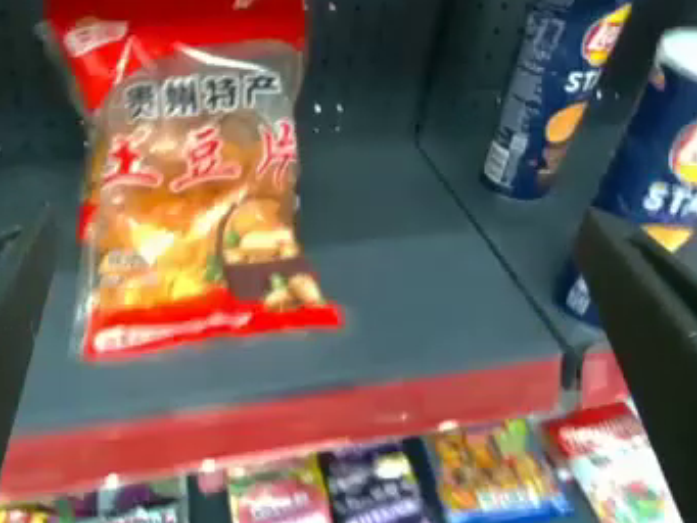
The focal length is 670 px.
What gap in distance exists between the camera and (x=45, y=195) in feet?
1.777

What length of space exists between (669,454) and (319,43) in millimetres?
554

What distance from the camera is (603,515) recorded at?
87.3cm

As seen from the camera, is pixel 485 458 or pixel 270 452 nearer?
pixel 270 452

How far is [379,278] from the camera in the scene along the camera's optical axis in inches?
20.88

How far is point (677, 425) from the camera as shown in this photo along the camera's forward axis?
104 mm

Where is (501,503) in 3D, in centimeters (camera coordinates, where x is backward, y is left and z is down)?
(-83.5, -18.3, 29.4)

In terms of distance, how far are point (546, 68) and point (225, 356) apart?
13.70 inches

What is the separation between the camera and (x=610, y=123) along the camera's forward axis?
2.550 ft

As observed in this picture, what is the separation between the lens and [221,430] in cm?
41.3

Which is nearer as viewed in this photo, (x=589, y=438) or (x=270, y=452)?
(x=270, y=452)

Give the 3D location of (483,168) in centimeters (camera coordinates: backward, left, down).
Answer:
(-64.4, -12.4, -8.7)

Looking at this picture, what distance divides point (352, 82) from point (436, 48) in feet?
0.283

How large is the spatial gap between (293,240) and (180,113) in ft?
0.382

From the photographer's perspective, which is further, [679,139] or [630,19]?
[630,19]

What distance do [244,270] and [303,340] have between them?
0.216 feet

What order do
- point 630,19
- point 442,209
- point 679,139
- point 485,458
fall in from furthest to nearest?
point 485,458 → point 630,19 → point 442,209 → point 679,139

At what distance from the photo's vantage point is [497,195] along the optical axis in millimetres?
642

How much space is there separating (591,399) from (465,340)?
0.345 feet

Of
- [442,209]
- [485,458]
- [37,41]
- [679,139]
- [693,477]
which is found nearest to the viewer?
[693,477]

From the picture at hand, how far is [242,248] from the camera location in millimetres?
443

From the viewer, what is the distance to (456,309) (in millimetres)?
517

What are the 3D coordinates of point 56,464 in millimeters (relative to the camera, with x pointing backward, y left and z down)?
(-381, 175, 122)
